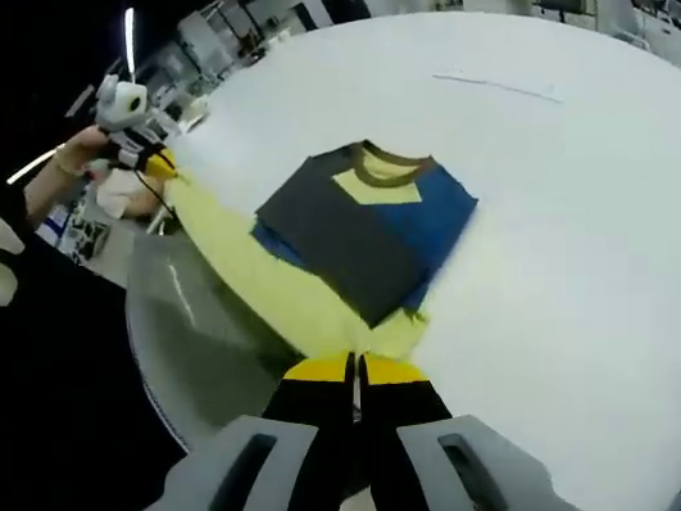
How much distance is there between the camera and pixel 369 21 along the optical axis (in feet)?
3.057

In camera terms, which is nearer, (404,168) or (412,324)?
(412,324)

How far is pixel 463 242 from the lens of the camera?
0.292m

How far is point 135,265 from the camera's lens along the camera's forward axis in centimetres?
34.6

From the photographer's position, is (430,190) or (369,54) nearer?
(430,190)

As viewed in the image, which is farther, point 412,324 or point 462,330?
point 412,324

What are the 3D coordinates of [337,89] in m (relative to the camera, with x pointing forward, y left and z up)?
(0.618, 0.012, 0.433)

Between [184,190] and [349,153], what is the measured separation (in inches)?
10.72

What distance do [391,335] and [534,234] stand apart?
200mm

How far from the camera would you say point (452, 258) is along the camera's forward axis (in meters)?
0.290

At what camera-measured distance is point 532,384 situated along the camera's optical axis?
18.9cm

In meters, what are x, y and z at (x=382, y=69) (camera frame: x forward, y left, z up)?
(0.583, -0.105, 0.481)

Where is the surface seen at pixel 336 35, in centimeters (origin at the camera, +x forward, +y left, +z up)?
(97.5, 3.6, 103.2)

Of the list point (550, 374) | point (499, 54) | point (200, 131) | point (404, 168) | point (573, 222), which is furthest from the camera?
point (200, 131)

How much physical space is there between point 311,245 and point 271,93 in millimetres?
770

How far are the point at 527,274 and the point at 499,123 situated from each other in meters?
0.262

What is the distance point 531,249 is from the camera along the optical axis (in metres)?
0.249

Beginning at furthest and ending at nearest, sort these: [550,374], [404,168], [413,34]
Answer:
[413,34], [404,168], [550,374]

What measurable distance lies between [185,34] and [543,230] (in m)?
6.282

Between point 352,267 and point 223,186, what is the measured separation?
45.0 centimetres

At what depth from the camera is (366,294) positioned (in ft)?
0.965

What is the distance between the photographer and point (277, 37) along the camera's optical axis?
130.4 cm

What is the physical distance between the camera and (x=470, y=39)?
51.9 cm
